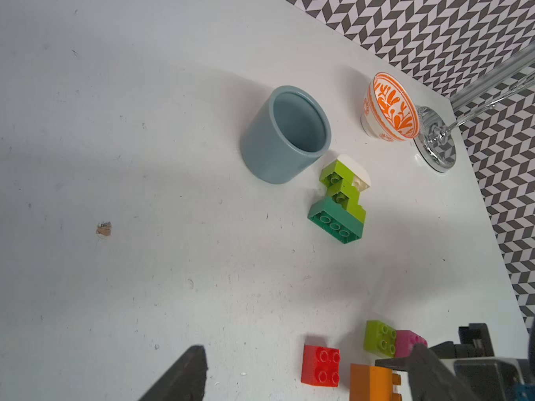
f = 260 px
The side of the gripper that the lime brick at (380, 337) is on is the right.
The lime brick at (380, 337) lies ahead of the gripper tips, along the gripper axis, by 14.9 cm.
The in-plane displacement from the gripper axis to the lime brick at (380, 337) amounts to 10.1 cm right and 18.8 cm down.
